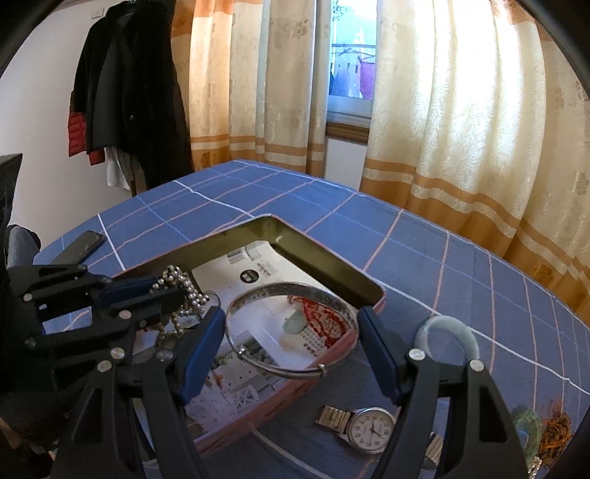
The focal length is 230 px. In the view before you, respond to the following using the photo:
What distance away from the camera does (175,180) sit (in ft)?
1.431

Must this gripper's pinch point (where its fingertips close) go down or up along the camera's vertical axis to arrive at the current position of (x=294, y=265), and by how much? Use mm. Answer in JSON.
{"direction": "up", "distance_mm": 22}

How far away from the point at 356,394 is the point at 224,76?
112.1 centimetres

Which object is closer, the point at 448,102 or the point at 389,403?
the point at 389,403

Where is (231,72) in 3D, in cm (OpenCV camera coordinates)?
(-23.2, -74.5, 69.6)

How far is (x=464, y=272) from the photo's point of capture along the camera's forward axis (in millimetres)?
236

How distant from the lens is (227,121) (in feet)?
2.972

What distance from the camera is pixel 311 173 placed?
2.657 feet

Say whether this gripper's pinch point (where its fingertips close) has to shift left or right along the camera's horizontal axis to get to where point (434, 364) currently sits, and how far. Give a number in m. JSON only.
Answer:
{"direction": "right", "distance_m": 0.053}

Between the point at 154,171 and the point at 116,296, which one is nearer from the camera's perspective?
the point at 116,296

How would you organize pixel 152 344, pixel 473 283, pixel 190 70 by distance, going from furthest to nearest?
pixel 190 70 → pixel 473 283 → pixel 152 344

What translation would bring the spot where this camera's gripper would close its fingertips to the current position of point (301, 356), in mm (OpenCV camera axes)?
(9, 42, 29)

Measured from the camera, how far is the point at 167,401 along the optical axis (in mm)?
50

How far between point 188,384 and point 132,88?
101.7 centimetres

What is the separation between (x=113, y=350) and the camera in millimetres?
73

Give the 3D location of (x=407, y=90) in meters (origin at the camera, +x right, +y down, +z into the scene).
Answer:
(0.349, -0.473, 0.463)

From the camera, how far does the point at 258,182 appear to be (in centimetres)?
42.3

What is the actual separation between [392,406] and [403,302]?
0.109 m

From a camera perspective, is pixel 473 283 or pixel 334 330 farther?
pixel 473 283

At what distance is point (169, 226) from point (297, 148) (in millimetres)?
550

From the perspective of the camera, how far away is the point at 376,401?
127mm

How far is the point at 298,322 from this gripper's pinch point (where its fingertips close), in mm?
58

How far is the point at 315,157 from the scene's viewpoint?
772 millimetres

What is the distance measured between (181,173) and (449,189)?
109.4 cm

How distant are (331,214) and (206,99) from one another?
2.972ft

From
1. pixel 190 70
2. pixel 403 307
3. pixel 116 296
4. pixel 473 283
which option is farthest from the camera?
pixel 190 70

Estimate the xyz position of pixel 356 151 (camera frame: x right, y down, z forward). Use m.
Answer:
(0.250, -0.363, 0.732)
